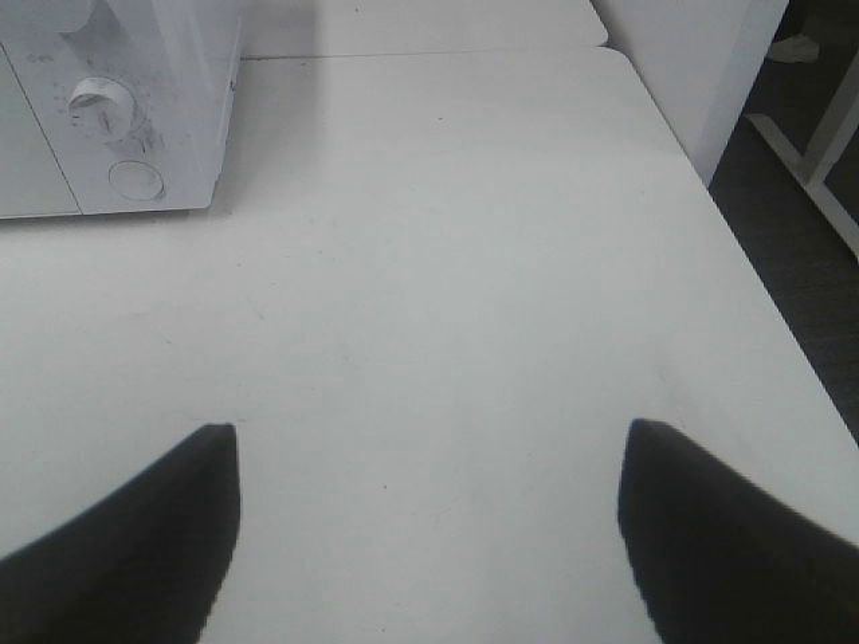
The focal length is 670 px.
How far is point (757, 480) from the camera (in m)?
0.39
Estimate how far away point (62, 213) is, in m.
0.50
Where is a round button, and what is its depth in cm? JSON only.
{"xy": [133, 180], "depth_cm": 47.9}
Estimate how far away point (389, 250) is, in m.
0.50
